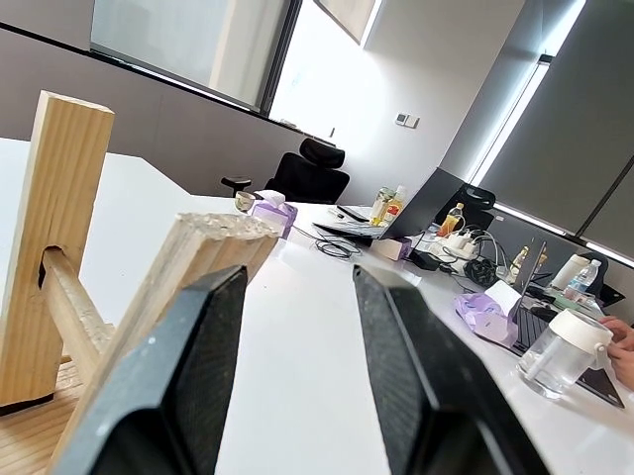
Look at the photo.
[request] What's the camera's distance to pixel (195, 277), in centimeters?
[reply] 10
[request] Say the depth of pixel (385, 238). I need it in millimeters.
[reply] 867
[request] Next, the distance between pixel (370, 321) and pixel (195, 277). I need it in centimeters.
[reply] 6
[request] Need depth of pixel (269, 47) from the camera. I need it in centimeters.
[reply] 182
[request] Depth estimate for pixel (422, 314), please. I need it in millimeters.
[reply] 70
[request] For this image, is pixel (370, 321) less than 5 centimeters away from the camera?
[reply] no
